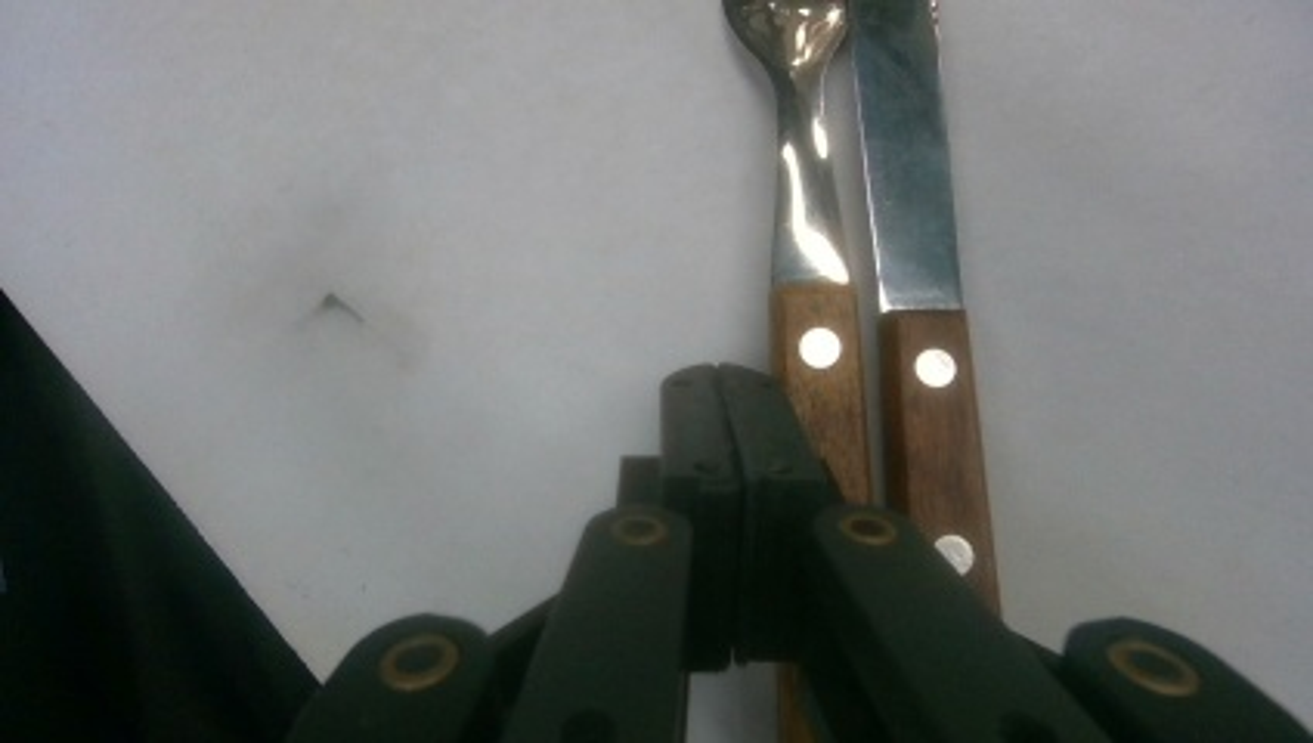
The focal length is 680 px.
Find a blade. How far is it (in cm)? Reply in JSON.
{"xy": [896, 35], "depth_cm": 11.9}
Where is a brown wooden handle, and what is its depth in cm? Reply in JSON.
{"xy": [927, 373], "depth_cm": 10.3}
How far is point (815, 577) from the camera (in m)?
0.066
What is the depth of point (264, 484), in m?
0.122
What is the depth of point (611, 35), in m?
0.130
